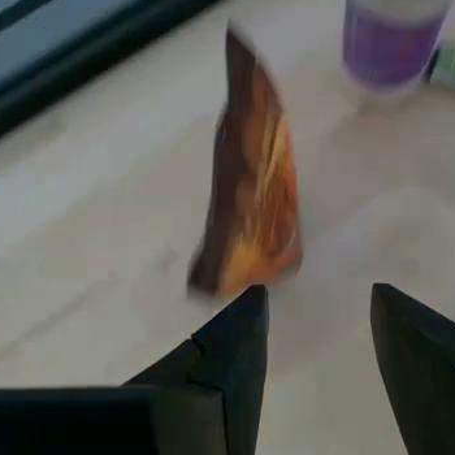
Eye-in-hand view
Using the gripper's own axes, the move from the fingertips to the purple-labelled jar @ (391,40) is 1.6 in to the right, 2.7 in up and 4.1 in forward.
